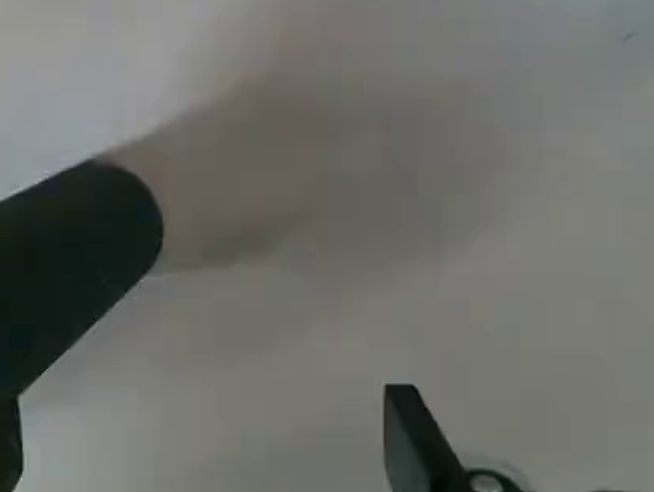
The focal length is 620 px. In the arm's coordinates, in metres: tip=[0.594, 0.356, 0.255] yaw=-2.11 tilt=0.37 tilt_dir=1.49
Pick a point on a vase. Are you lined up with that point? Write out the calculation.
Vase: at (31, 269)
Spot straight below the gripper: (355, 163)
Offset right in the image: about -0.136 m
Offset up in the image: about -0.030 m
Image right, in the arm's axes = (cos(yaw), sin(yaw)) = (cos(-2.11), sin(-2.11)) = (-0.513, -0.858)
Image up, in the arm's axes = (-sin(yaw), cos(yaw)) = (0.858, -0.513)
Move = offset right * image right + offset up * image up = -0.136 * (-0.513, -0.858) + (-0.030) * (0.858, -0.513) = (0.044, 0.132) m
Goal = tip + move = (0.594, 0.356) + (0.044, 0.132) = (0.638, 0.488) m
Distance to move = sqrt(0.044^2 + 0.132^2) = 0.139 m
Lined up (within 0.02 m)? 0.139 >= 0.02, so no
